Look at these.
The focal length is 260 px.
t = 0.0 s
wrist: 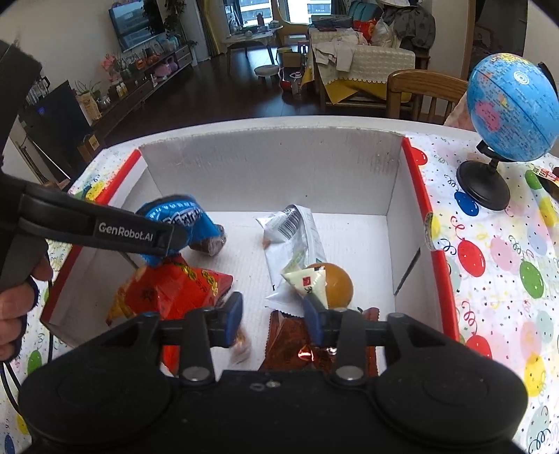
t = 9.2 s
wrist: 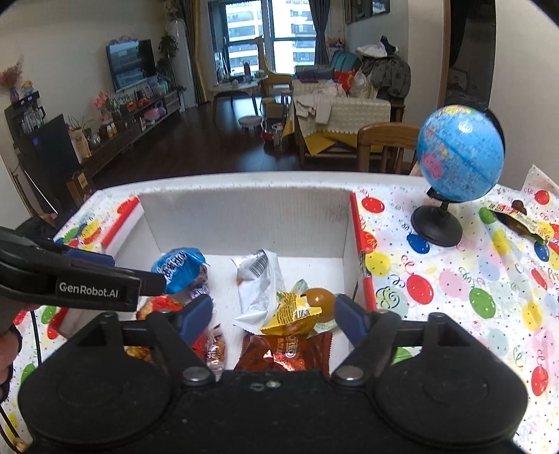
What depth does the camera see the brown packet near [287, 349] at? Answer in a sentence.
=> The camera is 204mm from the brown packet near [287, 349].
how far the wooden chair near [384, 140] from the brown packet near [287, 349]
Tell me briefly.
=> Straight line: 718mm.
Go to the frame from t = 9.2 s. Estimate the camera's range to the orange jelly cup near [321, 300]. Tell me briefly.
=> Close to 258mm.
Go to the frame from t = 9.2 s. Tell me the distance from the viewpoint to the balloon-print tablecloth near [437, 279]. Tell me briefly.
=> Approximately 303mm.
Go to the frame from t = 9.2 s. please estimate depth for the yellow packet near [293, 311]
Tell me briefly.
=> About 234mm.
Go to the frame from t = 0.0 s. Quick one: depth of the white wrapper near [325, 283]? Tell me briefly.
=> Roughly 170mm from the viewpoint.
